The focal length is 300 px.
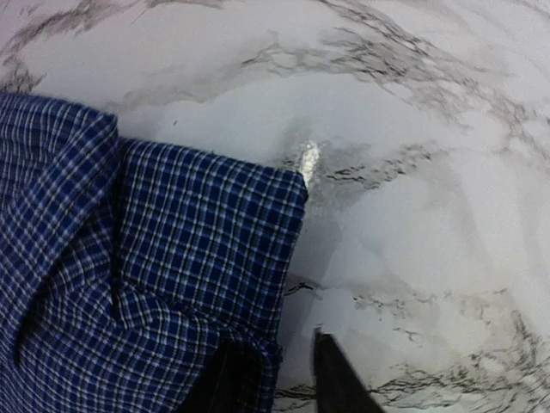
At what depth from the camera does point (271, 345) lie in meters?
0.09

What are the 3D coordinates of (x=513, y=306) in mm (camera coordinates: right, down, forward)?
(119, 50, 103)

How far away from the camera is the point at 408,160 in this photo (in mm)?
115

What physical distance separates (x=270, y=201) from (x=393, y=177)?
0.06 meters

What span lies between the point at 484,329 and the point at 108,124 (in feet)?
0.59

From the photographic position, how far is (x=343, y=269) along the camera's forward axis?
0.11 meters

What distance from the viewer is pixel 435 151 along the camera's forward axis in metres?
0.12

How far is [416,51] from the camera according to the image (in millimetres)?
120

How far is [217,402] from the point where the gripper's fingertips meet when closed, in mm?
28

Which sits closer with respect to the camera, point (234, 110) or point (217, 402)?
point (217, 402)

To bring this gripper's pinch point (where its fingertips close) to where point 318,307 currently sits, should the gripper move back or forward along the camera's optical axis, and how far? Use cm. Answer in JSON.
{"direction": "forward", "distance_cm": 1.9}

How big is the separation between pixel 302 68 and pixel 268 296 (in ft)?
0.32

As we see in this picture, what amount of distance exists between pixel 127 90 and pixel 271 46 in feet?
0.24

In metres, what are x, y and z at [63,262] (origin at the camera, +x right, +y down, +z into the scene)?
(-0.083, 0.024, 0.098)

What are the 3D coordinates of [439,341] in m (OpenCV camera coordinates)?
(0.075, 0.060, 0.105)

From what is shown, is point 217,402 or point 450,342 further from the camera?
point 450,342

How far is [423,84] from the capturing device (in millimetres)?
118

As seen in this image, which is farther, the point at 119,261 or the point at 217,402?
the point at 119,261

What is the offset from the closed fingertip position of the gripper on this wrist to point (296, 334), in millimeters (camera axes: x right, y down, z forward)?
(10, 1, 18)

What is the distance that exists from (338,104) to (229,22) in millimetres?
71

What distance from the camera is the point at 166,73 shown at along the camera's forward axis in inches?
5.10

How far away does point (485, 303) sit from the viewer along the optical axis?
10.5 centimetres

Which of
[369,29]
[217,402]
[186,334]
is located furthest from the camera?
[369,29]

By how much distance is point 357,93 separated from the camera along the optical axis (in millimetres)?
120

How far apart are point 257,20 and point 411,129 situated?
0.09 meters

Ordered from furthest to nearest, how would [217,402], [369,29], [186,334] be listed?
[369,29] → [186,334] → [217,402]

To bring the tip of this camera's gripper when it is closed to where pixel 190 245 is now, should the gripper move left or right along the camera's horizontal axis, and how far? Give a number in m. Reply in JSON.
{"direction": "left", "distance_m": 0.030}
